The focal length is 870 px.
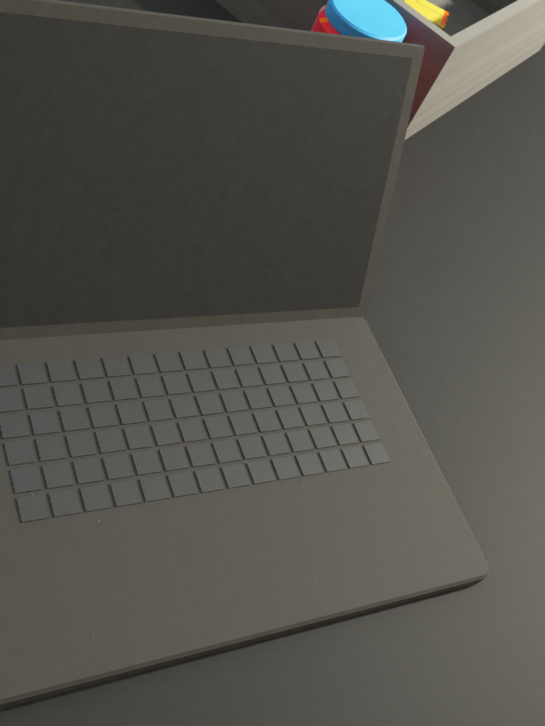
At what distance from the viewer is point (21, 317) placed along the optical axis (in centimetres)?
57.4

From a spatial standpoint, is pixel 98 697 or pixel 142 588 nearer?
pixel 98 697

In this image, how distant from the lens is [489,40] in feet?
2.976

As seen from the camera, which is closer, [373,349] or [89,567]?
[89,567]

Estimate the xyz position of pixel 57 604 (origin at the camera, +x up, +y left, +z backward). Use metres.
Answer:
(-0.134, 0.119, -0.484)

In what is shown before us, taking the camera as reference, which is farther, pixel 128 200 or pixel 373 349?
pixel 373 349

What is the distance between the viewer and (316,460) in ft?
1.991

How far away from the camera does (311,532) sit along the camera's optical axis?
1.874 ft

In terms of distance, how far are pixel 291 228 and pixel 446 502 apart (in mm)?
228

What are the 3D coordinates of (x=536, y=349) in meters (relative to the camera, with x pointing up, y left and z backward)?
(0.012, -0.238, -0.788)

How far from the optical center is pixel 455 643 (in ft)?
1.883

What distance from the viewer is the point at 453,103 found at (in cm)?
98.1

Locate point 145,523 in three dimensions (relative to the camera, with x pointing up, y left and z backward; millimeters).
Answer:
(-98, 77, -533)

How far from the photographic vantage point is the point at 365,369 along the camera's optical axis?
679 millimetres

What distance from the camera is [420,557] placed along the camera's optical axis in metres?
0.590

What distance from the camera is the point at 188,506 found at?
55.0cm

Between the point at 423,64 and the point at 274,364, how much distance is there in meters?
0.381

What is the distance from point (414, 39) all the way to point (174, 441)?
493 mm

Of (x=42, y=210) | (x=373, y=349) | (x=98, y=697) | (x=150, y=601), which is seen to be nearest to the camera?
(x=98, y=697)

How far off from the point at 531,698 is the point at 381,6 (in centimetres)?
60.9

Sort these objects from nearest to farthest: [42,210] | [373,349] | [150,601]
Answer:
1. [150,601]
2. [42,210]
3. [373,349]

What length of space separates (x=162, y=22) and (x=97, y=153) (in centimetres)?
8.8
